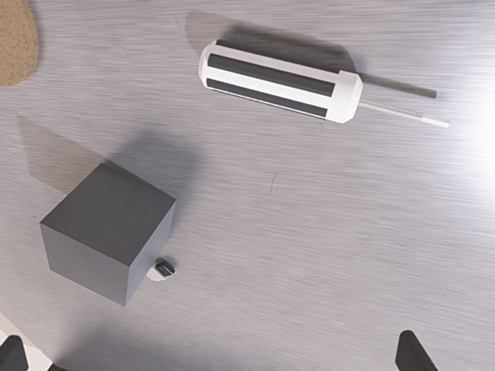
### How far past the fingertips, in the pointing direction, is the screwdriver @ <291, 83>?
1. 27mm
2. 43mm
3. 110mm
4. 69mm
4.

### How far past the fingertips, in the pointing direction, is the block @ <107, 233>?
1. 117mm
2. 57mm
1.

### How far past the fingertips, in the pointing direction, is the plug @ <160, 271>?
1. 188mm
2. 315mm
1.

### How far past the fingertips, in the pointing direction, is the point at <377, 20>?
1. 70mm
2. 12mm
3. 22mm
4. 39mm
1.

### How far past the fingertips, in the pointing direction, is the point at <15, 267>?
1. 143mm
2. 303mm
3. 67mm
2.

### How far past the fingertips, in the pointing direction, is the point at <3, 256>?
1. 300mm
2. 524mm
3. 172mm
1.

